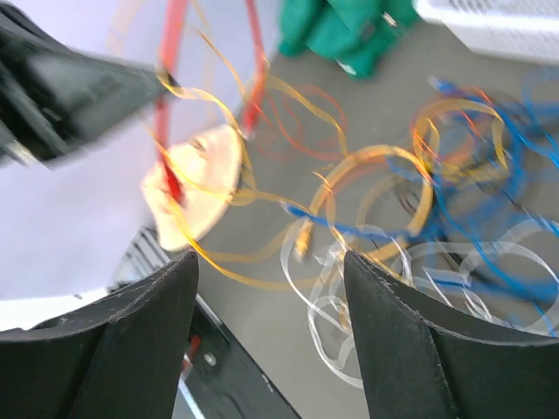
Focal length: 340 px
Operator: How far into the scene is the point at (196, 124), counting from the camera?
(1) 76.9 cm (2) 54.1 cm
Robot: (1)
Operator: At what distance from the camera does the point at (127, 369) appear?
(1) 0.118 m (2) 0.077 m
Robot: (2)
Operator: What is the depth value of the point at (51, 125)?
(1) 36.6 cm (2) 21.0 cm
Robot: (2)
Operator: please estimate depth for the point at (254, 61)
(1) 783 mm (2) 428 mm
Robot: (1)
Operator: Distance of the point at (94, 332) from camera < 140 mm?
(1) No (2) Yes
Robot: (2)
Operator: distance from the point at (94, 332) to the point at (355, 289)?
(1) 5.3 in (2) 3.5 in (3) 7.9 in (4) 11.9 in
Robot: (2)
